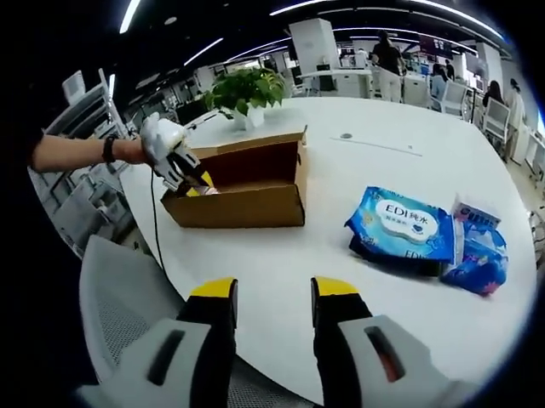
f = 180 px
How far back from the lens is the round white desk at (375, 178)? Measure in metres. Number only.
0.34
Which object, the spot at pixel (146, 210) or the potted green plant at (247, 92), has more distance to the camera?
potted green plant at (247, 92)
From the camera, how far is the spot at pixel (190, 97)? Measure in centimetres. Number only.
471
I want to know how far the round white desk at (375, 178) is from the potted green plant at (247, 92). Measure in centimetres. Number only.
58
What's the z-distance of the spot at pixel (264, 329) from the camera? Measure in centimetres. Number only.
19
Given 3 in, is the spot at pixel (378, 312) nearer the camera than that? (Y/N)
N
